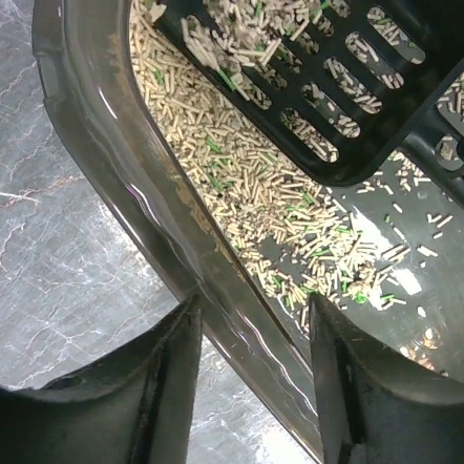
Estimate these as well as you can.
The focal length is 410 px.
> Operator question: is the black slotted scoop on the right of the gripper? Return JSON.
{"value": true}
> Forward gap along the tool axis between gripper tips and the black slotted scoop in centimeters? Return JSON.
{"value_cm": 12}
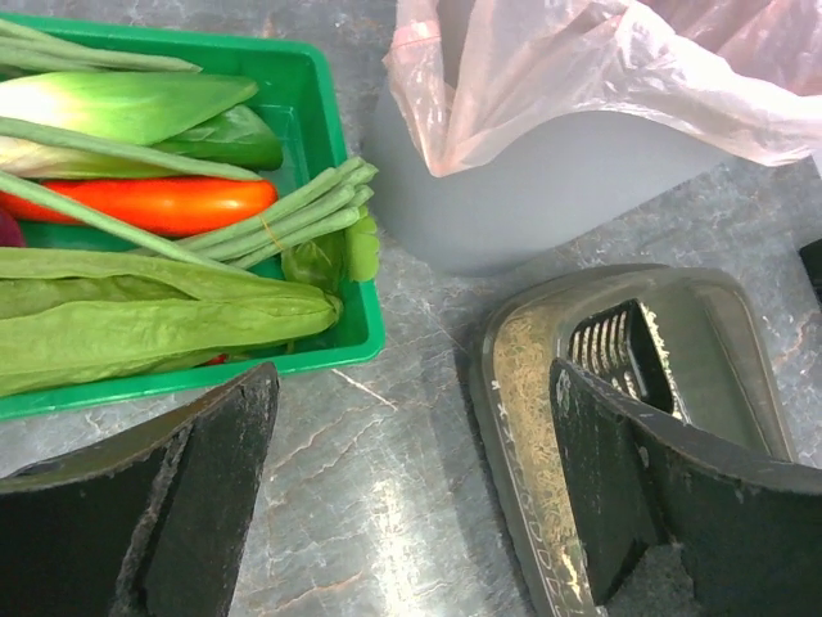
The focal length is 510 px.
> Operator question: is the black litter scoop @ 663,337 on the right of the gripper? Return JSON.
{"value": true}
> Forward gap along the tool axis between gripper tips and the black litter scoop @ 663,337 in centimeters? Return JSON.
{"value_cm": 20}
